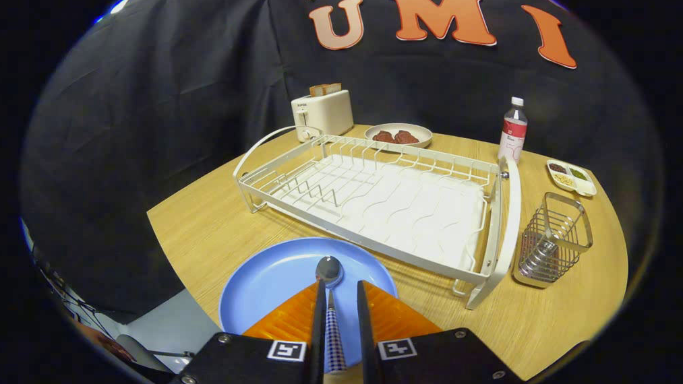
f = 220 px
Query: From the camera, how far is pixel column 481, row 143?
Result: roughly 55.0 cm
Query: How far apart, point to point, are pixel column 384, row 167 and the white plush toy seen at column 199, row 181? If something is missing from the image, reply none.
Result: none
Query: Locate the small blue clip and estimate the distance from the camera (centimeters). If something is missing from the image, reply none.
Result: none
Query: At which pixel can you see a blue plate, and how far away, in centimeters? If something is missing from the image, reply none.
Result: column 267, row 286, 22.6 cm
Query: At which pixel can you see a metal spoon, and how far away, in centimeters? If something is missing from the image, reply none.
Result: column 330, row 271, 22.2 cm
Query: Give the pixel coordinates of a white toaster. If something is missing from the image, reply none.
Result: column 322, row 114
